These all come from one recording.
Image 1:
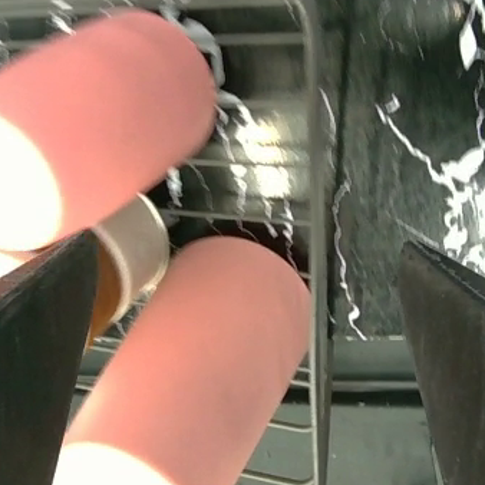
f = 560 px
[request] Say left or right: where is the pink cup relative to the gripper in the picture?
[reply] Left
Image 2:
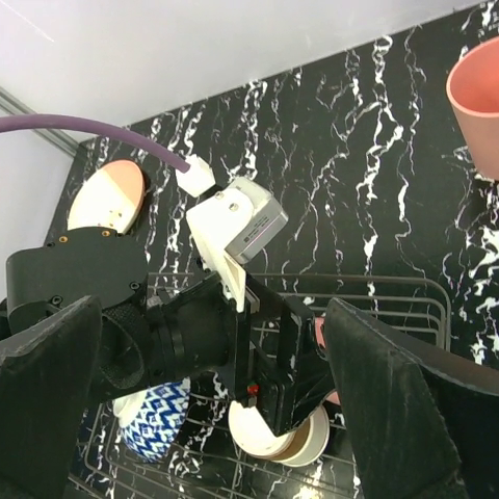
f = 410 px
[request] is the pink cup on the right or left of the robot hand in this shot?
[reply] Right
